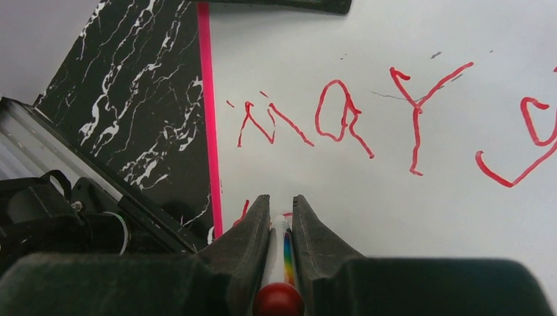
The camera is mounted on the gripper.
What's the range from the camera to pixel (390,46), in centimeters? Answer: 13.8 cm
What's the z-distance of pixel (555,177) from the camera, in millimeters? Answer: 141 mm
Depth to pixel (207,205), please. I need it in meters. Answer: 0.360 m
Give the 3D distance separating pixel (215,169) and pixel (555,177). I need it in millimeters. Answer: 168 mm
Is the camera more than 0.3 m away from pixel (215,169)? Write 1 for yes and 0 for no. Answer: 0
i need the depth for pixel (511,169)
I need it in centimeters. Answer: 14.5 cm
